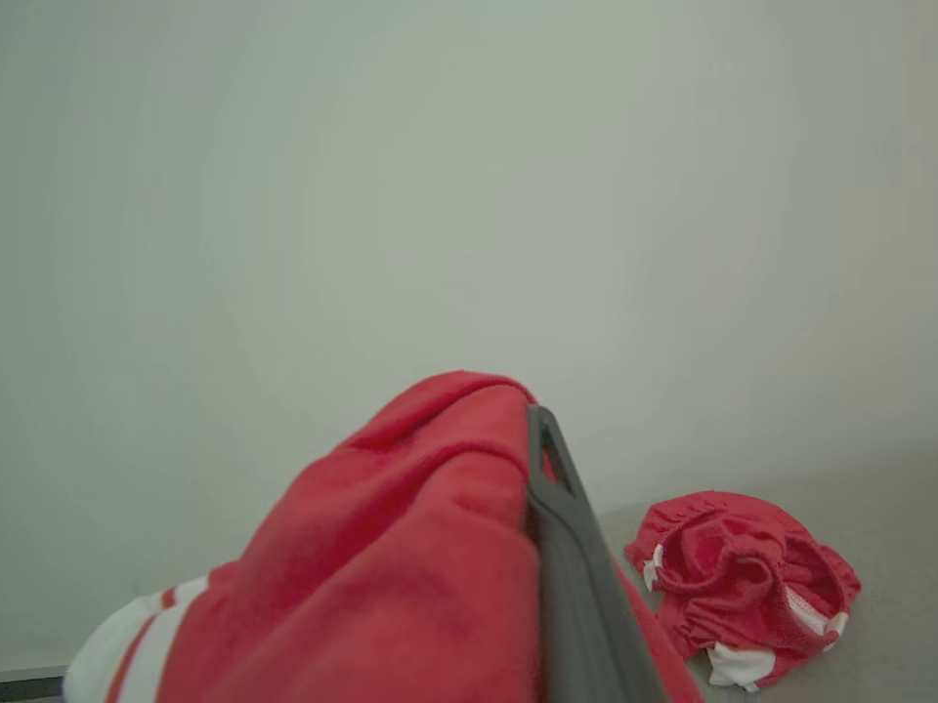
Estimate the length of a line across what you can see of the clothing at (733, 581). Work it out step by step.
Physical size: about 15.5 cm
Opposite edges: (652, 507), (814, 654)
Size in pixels = sqrt((814 - 652)^2 + (654 - 507)^2) = 219 px
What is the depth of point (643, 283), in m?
0.719
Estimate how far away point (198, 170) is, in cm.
63.2
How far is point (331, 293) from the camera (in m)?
0.687
